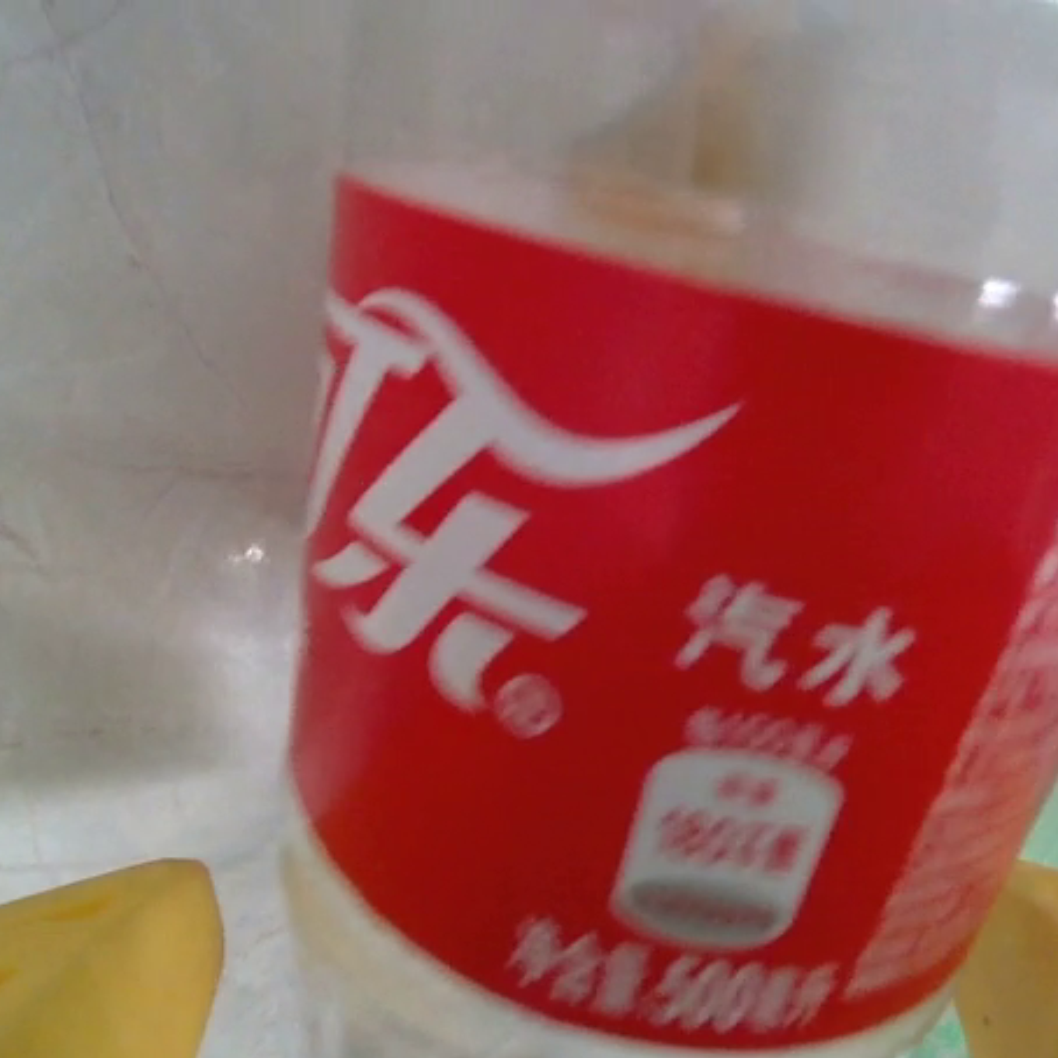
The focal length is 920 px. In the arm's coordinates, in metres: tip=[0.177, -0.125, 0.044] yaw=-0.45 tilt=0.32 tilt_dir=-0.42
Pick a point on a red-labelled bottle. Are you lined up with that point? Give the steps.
Red-labelled bottle: at (728, 700)
Where the gripper would land: (506, 743)
Error right in the image: about -0.001 m
Error up in the image: about 0.043 m
Image right, in the arm's axes = (cos(yaw), sin(yaw)) = (cos(-0.45), sin(-0.45)) = (0.900, -0.435)
Image up, in the arm's axes = (-sin(yaw), cos(yaw)) = (0.435, 0.900)
Move = error right * image right + error up * image up = -0.001 * (0.900, -0.435) + 0.043 * (0.435, 0.900) = (0.018, 0.039) m
Target = tip + move = (0.177, -0.125) + (0.018, 0.039) = (0.195, -0.086) m
Length of the move = sqrt(0.018^2 + 0.039^2) = 0.043 m
Lined up (within 0.02 m)? 0.043 >= 0.02, so no
